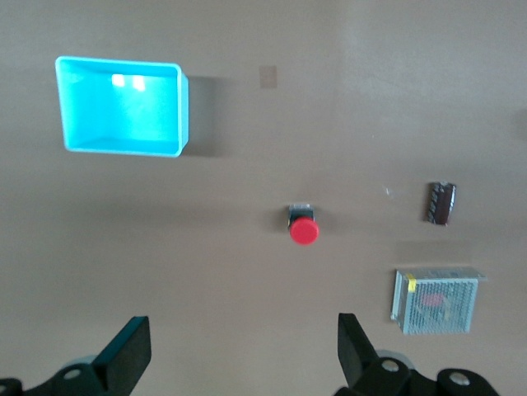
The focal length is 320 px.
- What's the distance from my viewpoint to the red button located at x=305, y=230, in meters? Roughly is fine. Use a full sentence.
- The camera sees the red button located at x=305, y=230 at a depth of 0.43 meters.
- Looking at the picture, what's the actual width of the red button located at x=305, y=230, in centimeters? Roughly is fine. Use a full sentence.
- The width of the red button located at x=305, y=230 is 4 centimeters.
